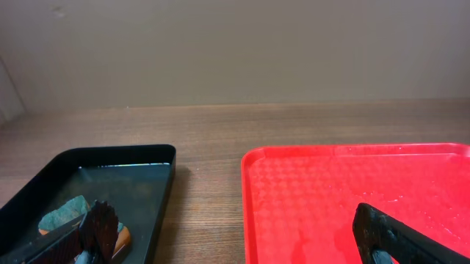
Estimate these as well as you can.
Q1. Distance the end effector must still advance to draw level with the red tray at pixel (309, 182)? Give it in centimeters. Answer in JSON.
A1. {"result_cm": 21.5}

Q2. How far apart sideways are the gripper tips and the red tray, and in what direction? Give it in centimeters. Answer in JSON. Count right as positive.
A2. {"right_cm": 11.1}

